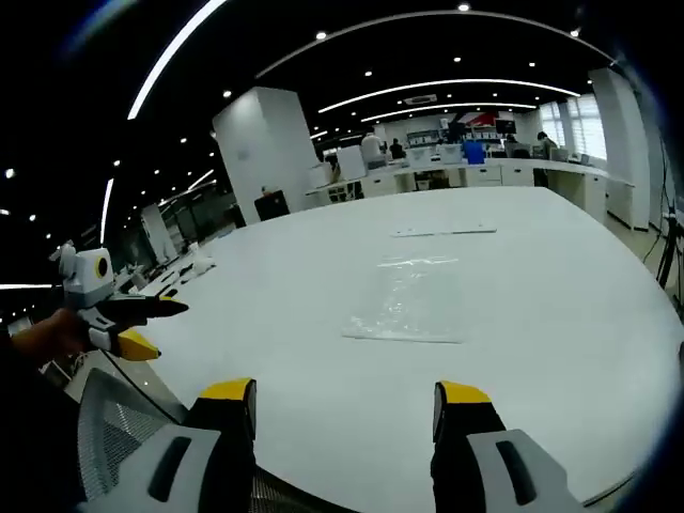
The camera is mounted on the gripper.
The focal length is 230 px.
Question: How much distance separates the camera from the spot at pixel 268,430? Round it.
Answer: about 20 centimeters

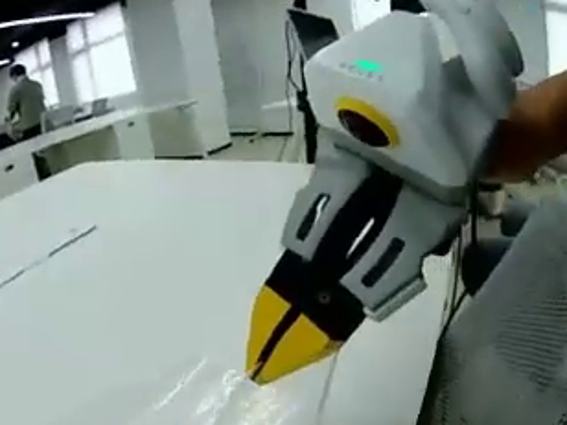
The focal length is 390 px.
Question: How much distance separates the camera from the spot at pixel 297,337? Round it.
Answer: about 18 centimeters

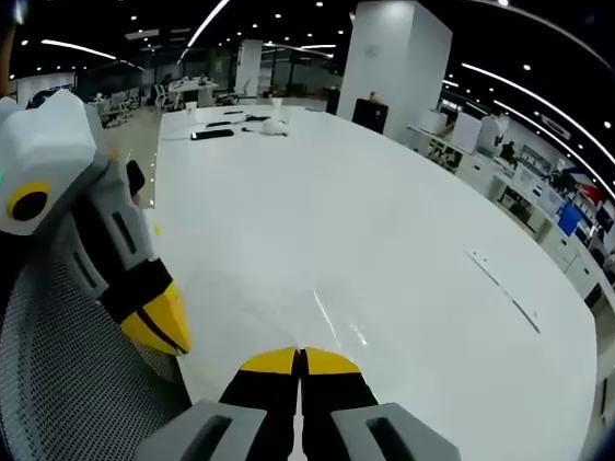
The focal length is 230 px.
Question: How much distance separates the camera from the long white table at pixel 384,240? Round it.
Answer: about 43 centimeters

